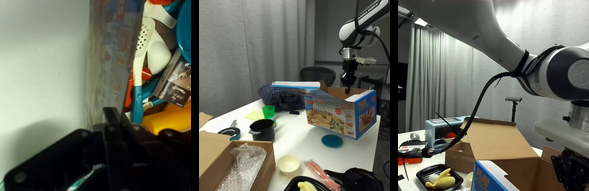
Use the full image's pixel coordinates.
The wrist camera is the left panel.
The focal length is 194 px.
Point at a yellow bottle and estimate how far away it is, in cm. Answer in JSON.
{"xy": [175, 119], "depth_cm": 28.4}
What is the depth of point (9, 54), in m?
0.335
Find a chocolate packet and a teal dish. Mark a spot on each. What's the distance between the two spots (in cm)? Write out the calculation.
Chocolate packet: at (183, 80), depth ≈ 27.1 cm
Teal dish: at (190, 32), depth ≈ 25.1 cm
Gap in the image plane ≈ 6.0 cm
Depth gap = 27.1 - 25.1 = 2.0 cm
Distance = √(gap in the image plane² + depth gap²) = √(6.0² + 2.0²) = 6.3 cm
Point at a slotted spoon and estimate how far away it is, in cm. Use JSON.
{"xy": [138, 79], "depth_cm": 27.9}
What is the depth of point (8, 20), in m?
0.322
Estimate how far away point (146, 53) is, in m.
0.285
